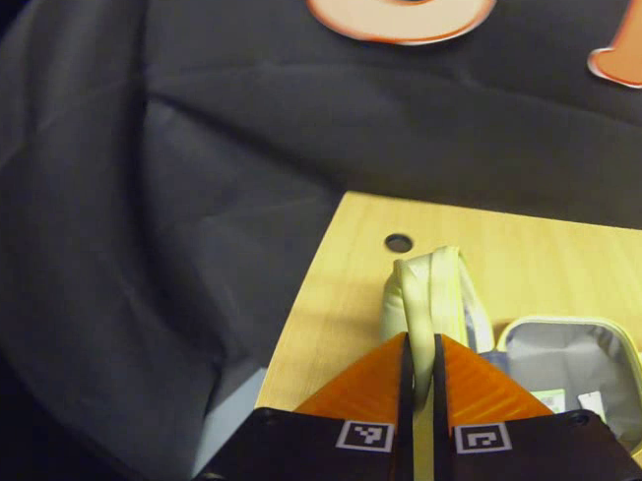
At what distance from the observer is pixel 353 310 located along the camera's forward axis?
49.5 centimetres

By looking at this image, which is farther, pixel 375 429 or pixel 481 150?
pixel 481 150

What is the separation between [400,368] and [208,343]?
0.95 meters

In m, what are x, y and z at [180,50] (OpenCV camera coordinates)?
(-0.314, -0.383, 0.467)

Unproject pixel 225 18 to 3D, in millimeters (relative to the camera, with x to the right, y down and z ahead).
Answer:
(-207, -405, 399)

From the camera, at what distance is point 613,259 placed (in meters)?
0.47

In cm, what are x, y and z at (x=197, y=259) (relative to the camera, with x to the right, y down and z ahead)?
(-31.7, 6.0, 75.8)

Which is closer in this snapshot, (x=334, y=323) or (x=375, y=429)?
(x=375, y=429)

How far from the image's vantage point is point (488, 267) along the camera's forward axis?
527 mm

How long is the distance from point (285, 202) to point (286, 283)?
26.5 cm

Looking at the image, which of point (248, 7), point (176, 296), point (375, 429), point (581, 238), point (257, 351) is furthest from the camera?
point (257, 351)

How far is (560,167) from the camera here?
434mm

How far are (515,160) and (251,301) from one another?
0.76 metres

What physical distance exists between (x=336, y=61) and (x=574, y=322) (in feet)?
1.94

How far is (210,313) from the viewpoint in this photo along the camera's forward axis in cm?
86.0

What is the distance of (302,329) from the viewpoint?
0.48m

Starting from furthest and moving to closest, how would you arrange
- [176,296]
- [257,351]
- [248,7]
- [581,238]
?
1. [257,351]
2. [176,296]
3. [581,238]
4. [248,7]

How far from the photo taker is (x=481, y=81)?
0.37 metres

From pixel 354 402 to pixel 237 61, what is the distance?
0.58m

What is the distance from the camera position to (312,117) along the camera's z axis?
0.53m

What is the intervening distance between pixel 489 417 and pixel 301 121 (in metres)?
0.57

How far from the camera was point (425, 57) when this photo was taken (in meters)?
0.37
